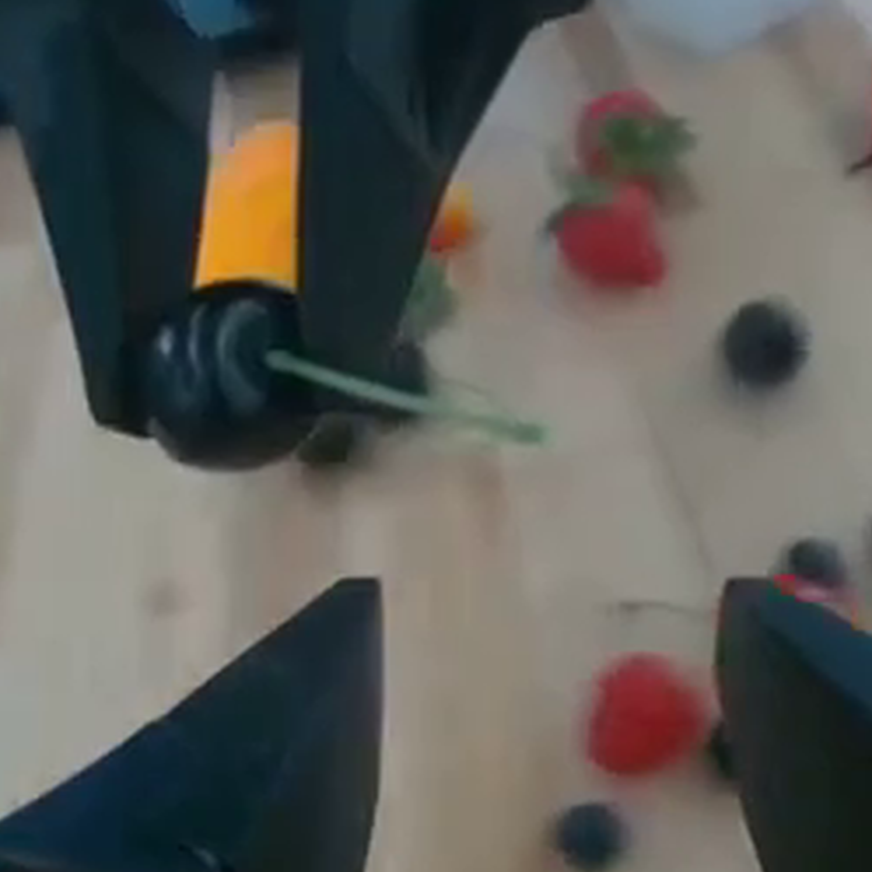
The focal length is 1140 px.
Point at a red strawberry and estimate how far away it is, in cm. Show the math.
Location: (604, 229)
Edges: (603, 188), (611, 290)
Span in pixels = sqrt((611 - 603)**2 + (290 - 188)**2) = 102 px
True span ~ 3.2 cm
Distance = focal length * true span / span in pixels = 1140 * 3.2 / 102 = 35.8 cm
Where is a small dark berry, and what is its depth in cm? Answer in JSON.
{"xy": [586, 835], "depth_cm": 23.4}
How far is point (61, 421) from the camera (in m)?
0.387
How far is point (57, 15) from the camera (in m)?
0.141
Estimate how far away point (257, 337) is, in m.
0.134
